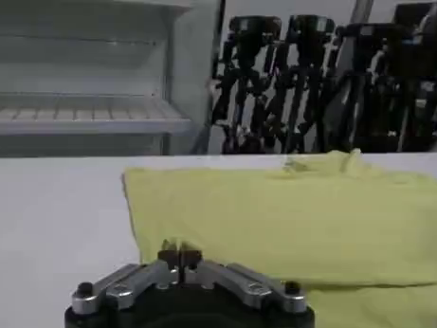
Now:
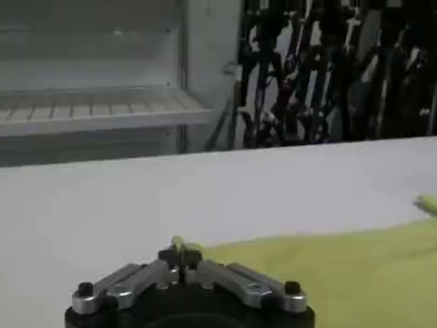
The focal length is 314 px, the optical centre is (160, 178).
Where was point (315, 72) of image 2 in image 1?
[291, 91]
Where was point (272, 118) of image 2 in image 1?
[248, 132]
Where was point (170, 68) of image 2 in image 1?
[155, 79]
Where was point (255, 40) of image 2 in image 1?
[235, 57]
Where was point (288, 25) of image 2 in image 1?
[266, 45]
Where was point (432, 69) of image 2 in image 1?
[400, 95]
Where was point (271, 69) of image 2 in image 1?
[250, 86]
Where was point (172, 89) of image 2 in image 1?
[156, 99]
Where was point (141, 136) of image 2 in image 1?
[125, 143]
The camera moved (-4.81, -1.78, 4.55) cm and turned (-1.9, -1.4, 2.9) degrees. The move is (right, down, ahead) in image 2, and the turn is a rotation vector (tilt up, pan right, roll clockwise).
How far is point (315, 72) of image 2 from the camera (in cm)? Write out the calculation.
In image 1: (291, 91)
Lens distortion: small
Corrected for the turn = (291, 91) rotated by (1.9, 1.4, -2.9) degrees = (297, 72)
Parallax in x = 297 - 315 = -18 px
Pixels from centre = 297 - 160 = 137 px
Depth = (focal length × move right - pixels from centre × move ahead) / parallax = (314 × (-4.81) - 137 × 4.55) / (-18) = (-1510.34 - 623.35) / (-18) = -2133.69 / (-18) = 118.5 cm
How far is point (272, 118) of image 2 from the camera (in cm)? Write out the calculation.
In image 1: (248, 132)
Lens distortion: small
Corrected for the turn = (248, 132) rotated by (1.9, 1.4, -2.9) degrees = (254, 116)
Parallax in x = 254 - 272 = -18 px
Pixels from centre = 254 - 160 = 94 px
Depth = (focal length × move right - pixels from centre × move ahead) / parallax = (314 × (-4.81) - 94 × 4.55) / (-18) = (-1510.34 - 427.7) / (-18) = -1938.04 / (-18) = 107.7 cm
